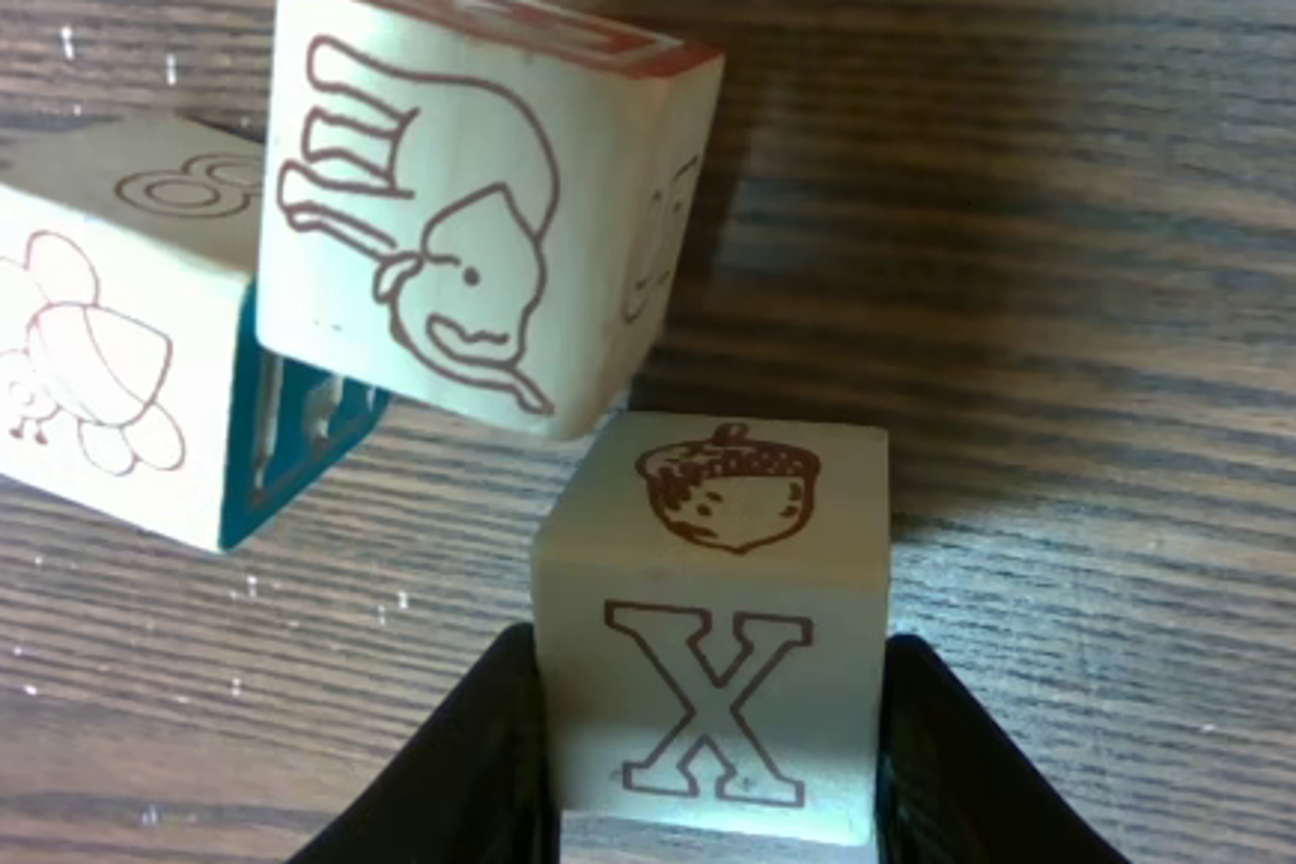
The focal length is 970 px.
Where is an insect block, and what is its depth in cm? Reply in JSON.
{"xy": [67, 347], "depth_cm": 8.4}
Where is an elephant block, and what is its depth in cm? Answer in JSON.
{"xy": [484, 198], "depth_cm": 7.2}
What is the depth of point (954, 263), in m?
0.099
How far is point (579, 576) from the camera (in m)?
0.081
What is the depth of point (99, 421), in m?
0.086
